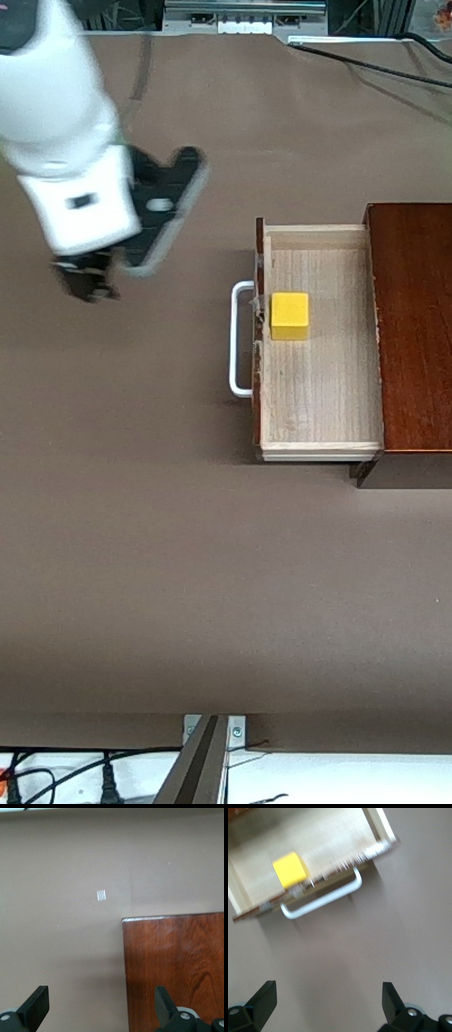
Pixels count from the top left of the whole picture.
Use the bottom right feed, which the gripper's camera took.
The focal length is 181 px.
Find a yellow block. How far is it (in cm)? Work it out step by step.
Location: (289, 868)
Opposite edges: (283, 856), (297, 883)
Apparent size = √((297 - 283)² + (883 - 856)²) = 30 px
Real size ≈ 5.4 cm
Distance from the camera = focal length · real size / apparent size = 181 · 5.4 / 30 = 32.6 cm
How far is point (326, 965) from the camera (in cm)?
49.6
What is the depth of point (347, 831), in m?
0.36
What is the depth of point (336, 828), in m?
0.36
